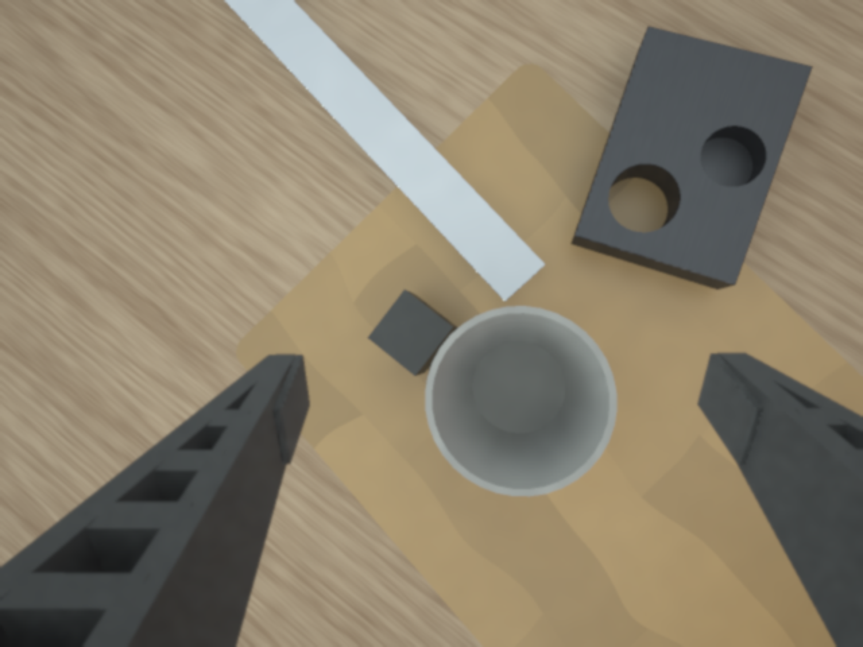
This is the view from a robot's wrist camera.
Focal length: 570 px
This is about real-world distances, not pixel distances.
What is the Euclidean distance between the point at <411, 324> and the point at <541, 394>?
Around 3.3 inches
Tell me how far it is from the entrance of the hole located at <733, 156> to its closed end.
Around 0.7 inches
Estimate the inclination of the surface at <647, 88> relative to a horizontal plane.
Around 0 deg
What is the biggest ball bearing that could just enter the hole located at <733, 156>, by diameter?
Around 1.2 inches
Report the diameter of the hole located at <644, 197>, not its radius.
Around 1.4 inches
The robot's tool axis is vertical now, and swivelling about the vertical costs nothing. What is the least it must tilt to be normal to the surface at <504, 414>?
Around 0 deg
